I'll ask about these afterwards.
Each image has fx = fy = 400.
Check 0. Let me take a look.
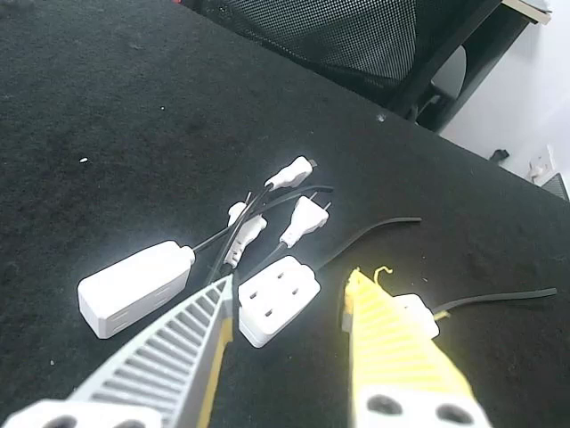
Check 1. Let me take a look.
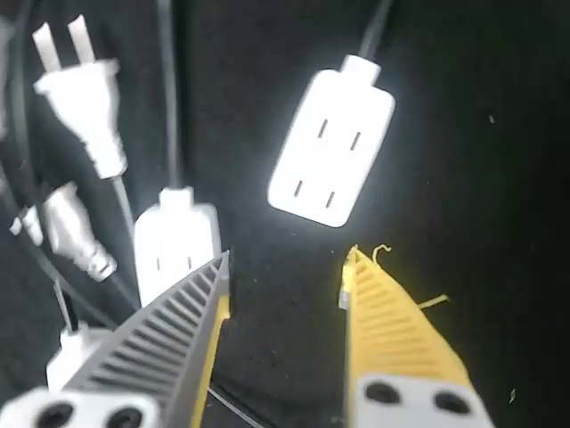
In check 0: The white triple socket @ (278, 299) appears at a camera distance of 21 centimeters.
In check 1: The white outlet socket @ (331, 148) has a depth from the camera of 14 centimeters.
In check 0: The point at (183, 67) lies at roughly 34 centimeters from the camera.
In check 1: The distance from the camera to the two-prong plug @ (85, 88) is 14 centimeters.
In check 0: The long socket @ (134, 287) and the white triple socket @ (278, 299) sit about 7 centimeters from each other.
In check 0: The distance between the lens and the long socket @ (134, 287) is 18 centimeters.
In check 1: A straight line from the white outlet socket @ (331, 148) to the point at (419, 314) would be 6 centimeters long.
